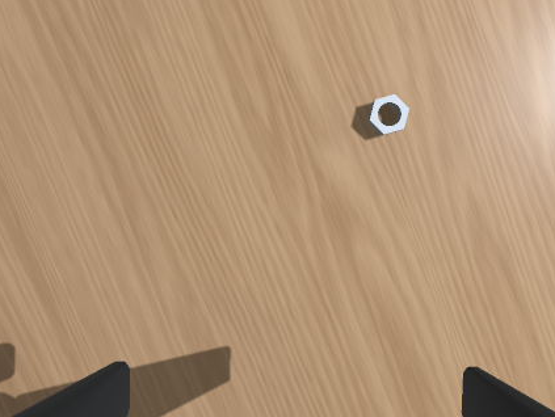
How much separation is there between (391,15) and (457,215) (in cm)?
9.8

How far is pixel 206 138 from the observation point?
21.7 cm

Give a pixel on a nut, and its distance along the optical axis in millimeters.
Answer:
(399, 109), 204 millimeters

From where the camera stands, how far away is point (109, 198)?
0.726 ft

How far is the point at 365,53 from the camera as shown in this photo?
0.687 ft

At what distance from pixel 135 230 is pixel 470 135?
164mm

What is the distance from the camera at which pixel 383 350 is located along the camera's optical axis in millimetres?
220

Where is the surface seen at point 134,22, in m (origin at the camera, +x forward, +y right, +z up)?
(0.214, -0.065, 0.085)

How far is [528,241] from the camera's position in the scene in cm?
21.2

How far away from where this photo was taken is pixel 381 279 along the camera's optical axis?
0.714 ft

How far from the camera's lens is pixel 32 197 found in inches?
8.79

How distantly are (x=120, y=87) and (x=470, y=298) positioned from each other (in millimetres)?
193

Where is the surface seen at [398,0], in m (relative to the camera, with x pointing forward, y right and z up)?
(0.207, 0.056, 0.096)

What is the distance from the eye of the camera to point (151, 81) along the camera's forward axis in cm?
21.6

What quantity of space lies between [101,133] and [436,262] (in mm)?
169
